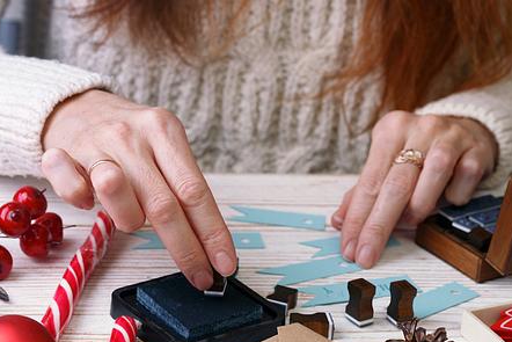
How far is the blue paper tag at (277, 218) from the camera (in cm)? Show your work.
Opposite edges: (229, 217), (325, 227)
Real size ≈ 6.1 cm
Apparent size = √((325 - 229)² + (227 - 217)²) = 97 px
Focal length ≈ 1520 px
Depth = focal length × real size / apparent size = 1520 × 6.1 / 97 = 95.6 cm
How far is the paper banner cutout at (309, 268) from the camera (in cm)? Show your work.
Opposite edges: (258, 272), (360, 268)
Real size ≈ 5.9 cm
Apparent size = √((360 - 258)² + (272 - 268)²) = 102 px
Depth = focal length × real size / apparent size = 1520 × 5.9 / 102 = 87.9 cm
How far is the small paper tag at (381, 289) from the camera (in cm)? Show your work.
Opposite edges: (300, 292), (411, 278)
Real size ≈ 6.3 cm
Apparent size = √((411 - 300)² + (292 - 278)²) = 112 px
Depth = focal length × real size / apparent size = 1520 × 6.3 / 112 = 85.5 cm
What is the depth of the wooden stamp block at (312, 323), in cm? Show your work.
Opposite edges: (290, 313), (334, 331)
Real size ≈ 2.5 cm
Apparent size = √((334 - 290)² + (331 - 313)²) = 48 px
Depth = focal length × real size / apparent size = 1520 × 2.5 / 48 = 79.2 cm
